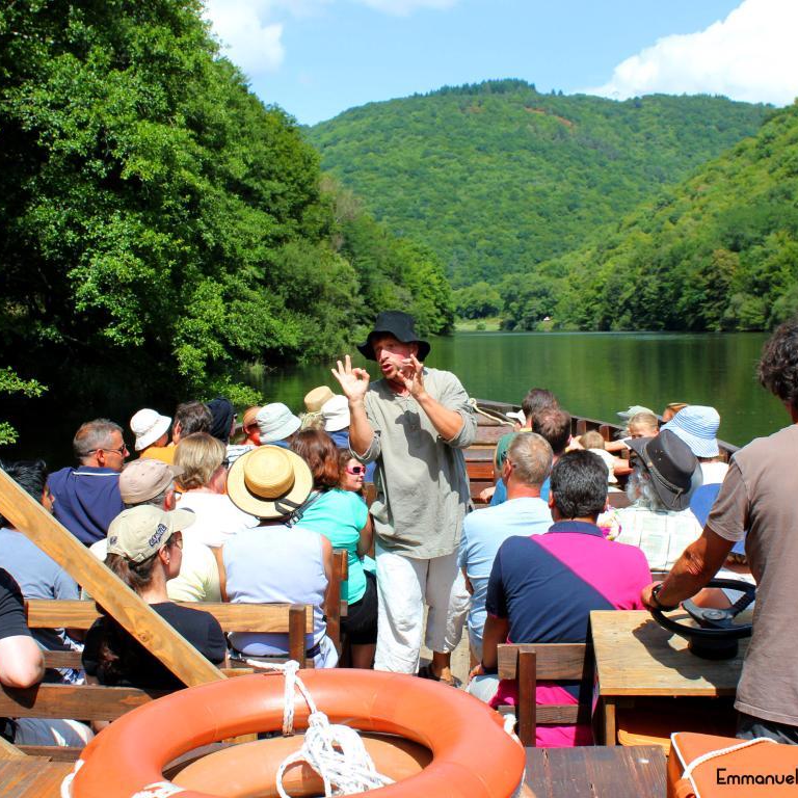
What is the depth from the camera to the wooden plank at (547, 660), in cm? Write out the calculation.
Edges: (497, 662), (584, 662)
Actual span across the line of sight: about 26.8 cm
Span in the image = 584 - 497 = 87 px
Focal length: about 890 px
Depth = focal length * actual span / span in the image = 890 * 26.8 / 87 = 274.2 cm
